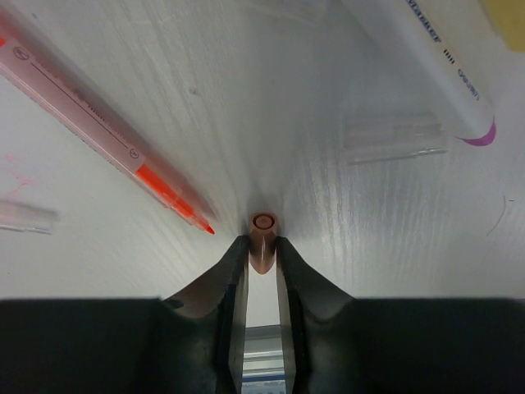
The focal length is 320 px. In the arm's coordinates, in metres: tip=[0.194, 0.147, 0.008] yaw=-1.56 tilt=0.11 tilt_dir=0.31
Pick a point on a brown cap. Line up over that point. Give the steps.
Brown cap: at (262, 224)
Spot straight below the gripper: (261, 242)
Offset right in the picture ≈ 0.001 m
Offset up in the picture ≈ 0.014 m
Picture right, in the arm's axes = (cos(yaw), sin(yaw)) = (cos(-1.56), sin(-1.56)) = (0.011, -1.000)
Picture up, in the arm's axes = (-sin(yaw), cos(yaw)) = (1.000, 0.011)
Move = offset right · picture right + offset up · picture up = 0.001 · (0.011, -1.000) + 0.014 · (1.000, 0.011) = (0.014, -0.001) m
Target = tip + move = (0.194, 0.147) + (0.014, -0.001) = (0.208, 0.146) m
Distance to move = √(0.014² + (-0.001)²) = 0.014 m
Lined up before the move (within 0.02 m)? 0.014 < 0.02, so yes
